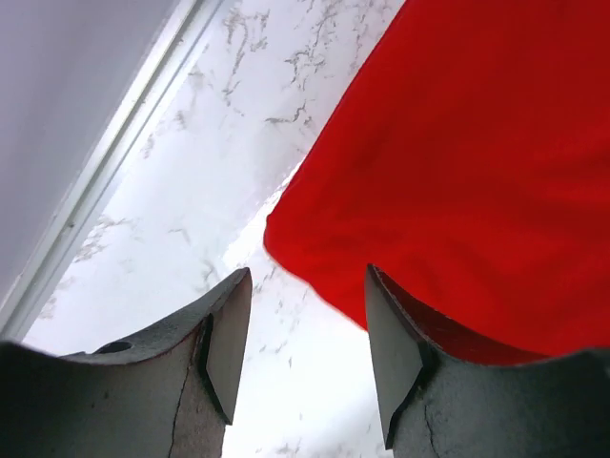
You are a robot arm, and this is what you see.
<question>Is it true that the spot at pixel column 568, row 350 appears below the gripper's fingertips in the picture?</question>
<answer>Yes.</answer>
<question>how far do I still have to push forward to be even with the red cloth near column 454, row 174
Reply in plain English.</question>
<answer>Along the gripper's pointing direction, the red cloth near column 454, row 174 lies ahead of the fingertips by 5.9 centimeters.</answer>
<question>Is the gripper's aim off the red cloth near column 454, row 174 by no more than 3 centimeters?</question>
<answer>No.</answer>
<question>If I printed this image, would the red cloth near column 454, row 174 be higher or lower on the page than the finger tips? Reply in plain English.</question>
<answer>In the image, the red cloth near column 454, row 174 appears higher than the finger tips.</answer>
